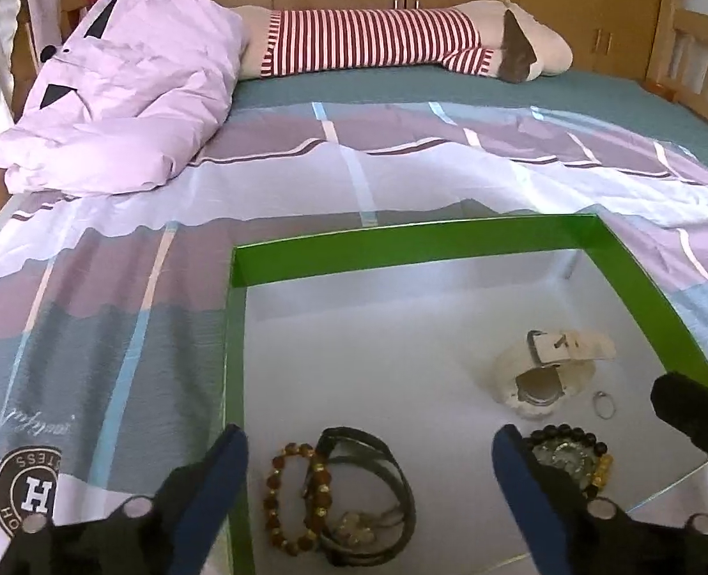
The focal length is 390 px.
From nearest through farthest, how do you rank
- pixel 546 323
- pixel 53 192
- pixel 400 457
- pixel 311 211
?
pixel 400 457 → pixel 546 323 → pixel 311 211 → pixel 53 192

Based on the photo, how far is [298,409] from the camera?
9.09 inches

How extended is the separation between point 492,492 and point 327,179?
35.0 centimetres

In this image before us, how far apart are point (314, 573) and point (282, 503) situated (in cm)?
4.3

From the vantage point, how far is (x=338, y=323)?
27.5cm

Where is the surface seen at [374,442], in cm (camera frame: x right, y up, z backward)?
(1.0, -7.7, -18.6)

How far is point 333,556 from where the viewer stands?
0.529 feet

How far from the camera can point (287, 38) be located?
2.434ft

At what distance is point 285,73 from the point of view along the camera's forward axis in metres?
0.783

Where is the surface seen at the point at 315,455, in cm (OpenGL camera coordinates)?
(-2.0, -8.5, -18.6)

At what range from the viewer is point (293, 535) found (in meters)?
0.176

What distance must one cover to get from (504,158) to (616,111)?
0.577m

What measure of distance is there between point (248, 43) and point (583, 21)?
1.094 metres

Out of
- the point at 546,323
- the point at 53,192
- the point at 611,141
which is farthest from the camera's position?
the point at 611,141

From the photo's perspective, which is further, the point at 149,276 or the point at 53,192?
the point at 53,192

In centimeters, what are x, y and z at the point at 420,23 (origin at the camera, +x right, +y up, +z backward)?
(14.8, 63.7, -77.8)

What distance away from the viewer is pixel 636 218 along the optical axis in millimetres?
352

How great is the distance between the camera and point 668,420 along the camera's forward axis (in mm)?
93

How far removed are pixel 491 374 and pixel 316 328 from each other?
12.3 cm

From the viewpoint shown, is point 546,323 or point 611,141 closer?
point 546,323

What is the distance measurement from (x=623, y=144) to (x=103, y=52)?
85.4 centimetres

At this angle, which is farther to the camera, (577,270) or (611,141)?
(611,141)

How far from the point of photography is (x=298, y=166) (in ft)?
1.480
